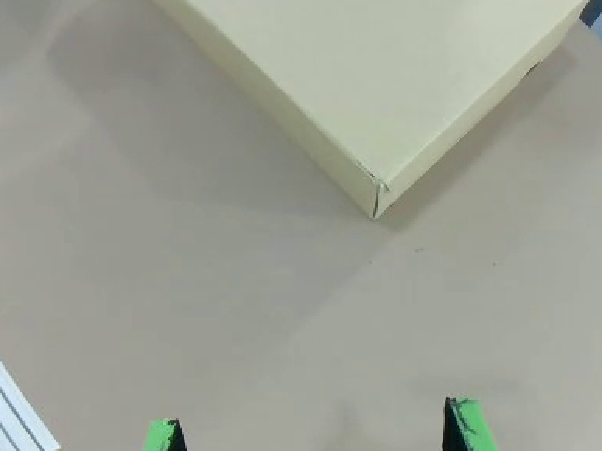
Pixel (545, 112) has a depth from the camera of 17.3 inches.
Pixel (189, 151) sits 18.3 inches from the camera.
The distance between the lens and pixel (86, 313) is 17.8 inches.
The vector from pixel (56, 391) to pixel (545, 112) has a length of 18.9 inches.
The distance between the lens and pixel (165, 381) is 17.2 inches.
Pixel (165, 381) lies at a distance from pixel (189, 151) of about 7.5 inches.
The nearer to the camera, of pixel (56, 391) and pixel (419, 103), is pixel (419, 103).
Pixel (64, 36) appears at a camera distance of 19.5 inches.
